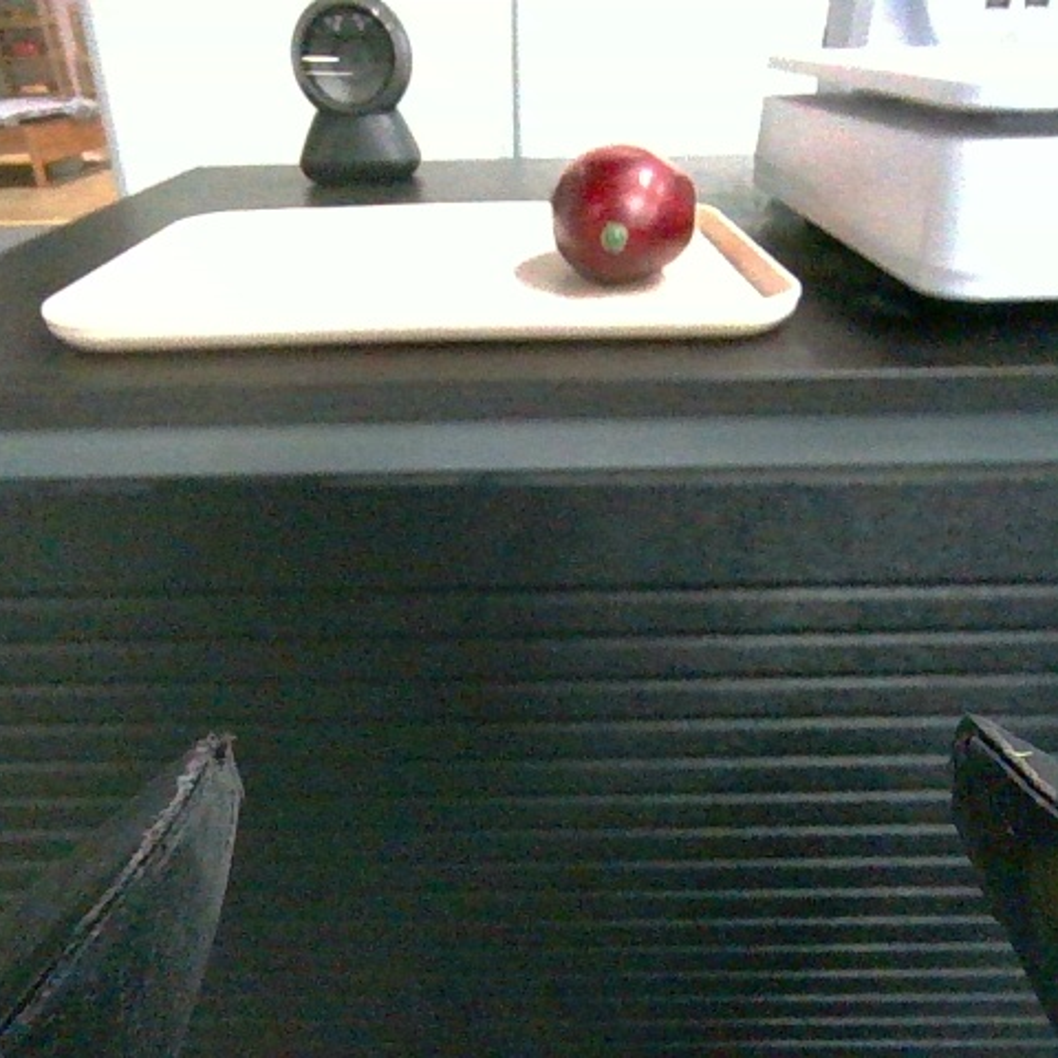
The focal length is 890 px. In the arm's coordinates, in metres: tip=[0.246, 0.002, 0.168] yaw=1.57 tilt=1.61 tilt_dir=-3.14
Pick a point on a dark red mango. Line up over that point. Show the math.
Dark red mango: at (622, 214)
Where the gripper would land: (574, 1017)
Error right in the picture ≈ 0.038 m
Error up in the picture ≈ 0.310 m
Picture right, in the arm's axes = (cos(yaw), sin(yaw)) = (cos(1.57), sin(1.57)) = (0.001, 1.000)
Picture up, in the arm's axes = (-sin(yaw), cos(yaw)) = (-1.000, 0.001)
Move = error right × picture right + error up × picture up = 0.038 × (0.001, 1.000) + 0.310 × (-1.000, 0.001) = (-0.310, 0.038) m
Goal = tip + move = (0.246, 0.002) + (-0.310, 0.038) = (-0.064, 0.040) m
Length of the move = √((-0.310)² + 0.038²) = 0.312 m
Lined up already (within 0.02 m)? 0.312 ≥ 0.02, so no
